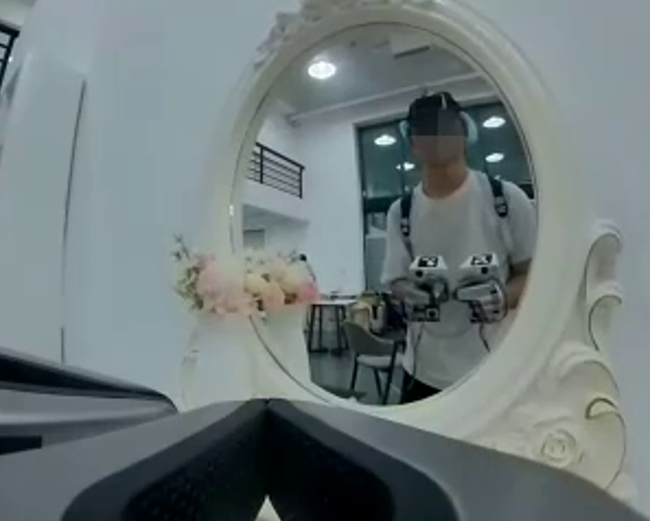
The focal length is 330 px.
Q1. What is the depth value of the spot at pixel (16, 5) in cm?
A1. It's roughly 212.0 cm from the lens.

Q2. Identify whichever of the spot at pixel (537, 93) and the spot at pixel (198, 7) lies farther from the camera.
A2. The spot at pixel (198, 7) lies farther out.

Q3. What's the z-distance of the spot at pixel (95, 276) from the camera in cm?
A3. 81.9 cm, roughly.

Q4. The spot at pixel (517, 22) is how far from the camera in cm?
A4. Depth: 35.4 cm.

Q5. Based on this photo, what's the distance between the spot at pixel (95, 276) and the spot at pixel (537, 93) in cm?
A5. Estimated: 106.3 cm.

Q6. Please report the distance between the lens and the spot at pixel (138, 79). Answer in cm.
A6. Depth: 78.4 cm.

